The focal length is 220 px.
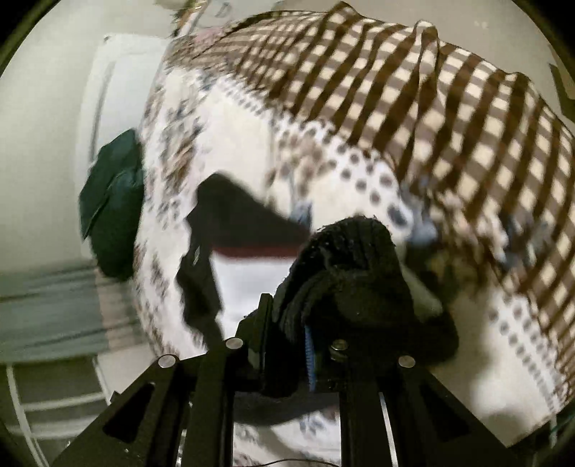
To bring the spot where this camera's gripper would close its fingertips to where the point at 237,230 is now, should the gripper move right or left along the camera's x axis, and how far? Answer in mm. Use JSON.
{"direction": "left", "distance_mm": 79}

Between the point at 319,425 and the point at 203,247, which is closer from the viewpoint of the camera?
the point at 319,425

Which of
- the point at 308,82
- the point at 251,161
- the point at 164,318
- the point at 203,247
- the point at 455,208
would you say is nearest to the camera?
the point at 455,208

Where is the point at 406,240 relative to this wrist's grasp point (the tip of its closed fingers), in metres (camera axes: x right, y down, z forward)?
(0.106, -0.038, 0.046)

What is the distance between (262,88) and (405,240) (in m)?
0.30

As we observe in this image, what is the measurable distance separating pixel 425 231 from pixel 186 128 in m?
0.61

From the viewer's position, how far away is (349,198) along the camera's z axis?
0.691ft

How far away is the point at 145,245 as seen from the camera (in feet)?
3.05

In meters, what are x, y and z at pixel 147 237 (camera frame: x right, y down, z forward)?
(-0.646, -0.021, 0.888)

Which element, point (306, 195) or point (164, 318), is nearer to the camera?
point (306, 195)

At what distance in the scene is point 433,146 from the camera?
0.477ft

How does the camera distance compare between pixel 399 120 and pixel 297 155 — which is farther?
pixel 297 155

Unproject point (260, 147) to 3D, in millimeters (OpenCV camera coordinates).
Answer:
(-37, -136, 297)

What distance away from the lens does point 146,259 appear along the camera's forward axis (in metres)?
0.94

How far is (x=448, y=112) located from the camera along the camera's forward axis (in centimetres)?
12.8

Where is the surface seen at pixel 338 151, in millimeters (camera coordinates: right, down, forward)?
(55, -95, 212)

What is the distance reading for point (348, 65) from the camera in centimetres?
18.5

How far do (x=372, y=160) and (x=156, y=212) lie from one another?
2.697 ft

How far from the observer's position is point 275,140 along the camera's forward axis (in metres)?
0.27

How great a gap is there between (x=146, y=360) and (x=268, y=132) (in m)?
1.90

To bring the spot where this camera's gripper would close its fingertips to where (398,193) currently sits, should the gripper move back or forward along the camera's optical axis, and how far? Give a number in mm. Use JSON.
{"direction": "forward", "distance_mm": 46}

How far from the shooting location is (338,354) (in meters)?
0.08

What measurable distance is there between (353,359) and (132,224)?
1.32 m

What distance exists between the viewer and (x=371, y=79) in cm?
17.2

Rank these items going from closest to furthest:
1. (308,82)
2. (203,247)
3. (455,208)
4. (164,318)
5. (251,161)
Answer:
(455,208) < (308,82) < (251,161) < (203,247) < (164,318)

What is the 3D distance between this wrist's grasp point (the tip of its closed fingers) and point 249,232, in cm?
21.1

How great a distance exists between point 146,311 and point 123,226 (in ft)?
1.88
